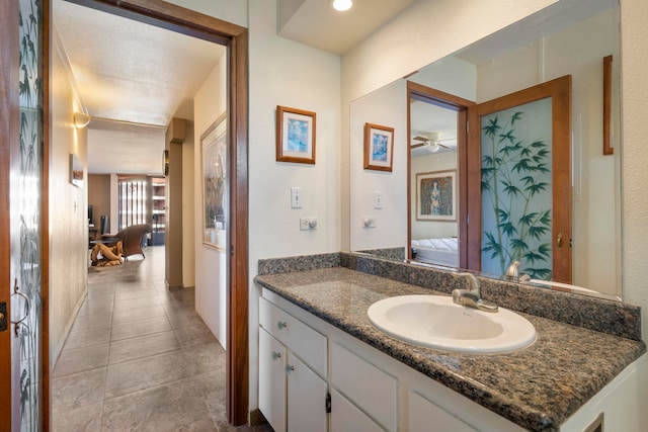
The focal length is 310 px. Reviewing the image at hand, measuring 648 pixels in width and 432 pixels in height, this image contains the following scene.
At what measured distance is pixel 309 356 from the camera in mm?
1235

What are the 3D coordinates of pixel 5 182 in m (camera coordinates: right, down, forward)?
(-0.81, -0.09, 0.79)

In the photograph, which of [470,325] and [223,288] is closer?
[470,325]

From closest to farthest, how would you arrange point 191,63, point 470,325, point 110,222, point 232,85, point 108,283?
point 470,325
point 232,85
point 191,63
point 108,283
point 110,222

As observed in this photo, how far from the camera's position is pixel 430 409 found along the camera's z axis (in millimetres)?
759

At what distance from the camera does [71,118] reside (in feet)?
9.78

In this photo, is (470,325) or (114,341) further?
(114,341)

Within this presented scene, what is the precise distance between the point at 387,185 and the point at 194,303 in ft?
10.2

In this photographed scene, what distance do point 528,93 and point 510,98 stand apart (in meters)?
0.07

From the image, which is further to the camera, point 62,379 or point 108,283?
point 108,283

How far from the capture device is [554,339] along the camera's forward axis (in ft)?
2.72

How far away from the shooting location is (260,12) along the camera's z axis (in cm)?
170

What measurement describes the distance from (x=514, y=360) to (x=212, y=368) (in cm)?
223

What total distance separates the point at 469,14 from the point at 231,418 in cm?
227

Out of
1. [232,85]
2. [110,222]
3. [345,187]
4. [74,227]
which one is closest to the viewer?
[232,85]

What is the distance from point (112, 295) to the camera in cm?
428

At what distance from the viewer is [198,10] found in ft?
5.08

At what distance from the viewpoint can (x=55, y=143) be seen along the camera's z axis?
229 cm

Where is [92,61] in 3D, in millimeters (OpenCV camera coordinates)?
(-1951, -1306, 2607)

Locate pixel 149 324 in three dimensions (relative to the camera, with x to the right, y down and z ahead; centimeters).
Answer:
(-181, 112, 321)

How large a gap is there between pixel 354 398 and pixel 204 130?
297 centimetres

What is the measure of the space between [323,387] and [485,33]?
4.88 feet

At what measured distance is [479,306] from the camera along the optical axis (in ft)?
3.48
